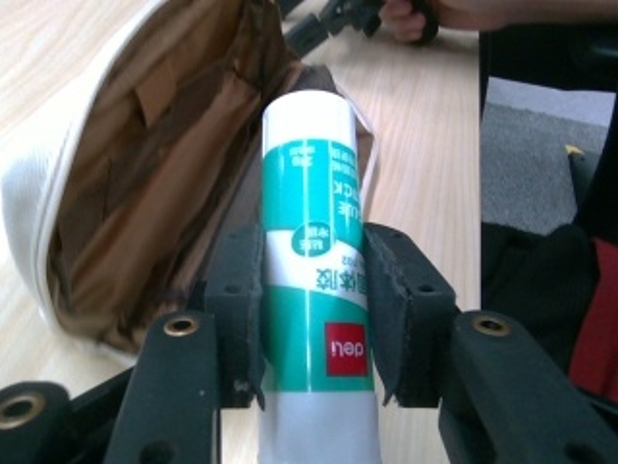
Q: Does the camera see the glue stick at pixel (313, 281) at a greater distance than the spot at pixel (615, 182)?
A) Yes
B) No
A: B)
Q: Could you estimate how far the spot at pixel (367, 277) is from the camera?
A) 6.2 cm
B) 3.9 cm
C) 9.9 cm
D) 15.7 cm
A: C)
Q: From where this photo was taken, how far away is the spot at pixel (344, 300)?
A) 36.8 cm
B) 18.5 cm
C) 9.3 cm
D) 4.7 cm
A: C)
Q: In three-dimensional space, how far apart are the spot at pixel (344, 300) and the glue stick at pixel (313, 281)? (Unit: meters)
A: 0.008 m
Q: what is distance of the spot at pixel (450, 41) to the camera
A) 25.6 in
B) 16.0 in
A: B)
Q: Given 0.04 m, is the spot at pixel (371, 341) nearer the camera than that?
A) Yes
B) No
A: B)
